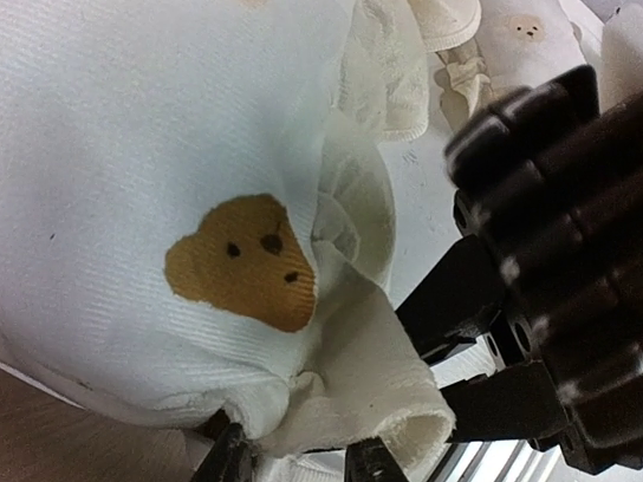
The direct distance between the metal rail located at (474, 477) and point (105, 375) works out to 10 inches.
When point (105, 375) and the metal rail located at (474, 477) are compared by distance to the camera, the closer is point (105, 375).
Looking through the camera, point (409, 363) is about 4 inches away.
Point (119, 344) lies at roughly 3 inches from the camera.
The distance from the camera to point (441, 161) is 11 inches.
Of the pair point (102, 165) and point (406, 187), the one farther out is point (406, 187).
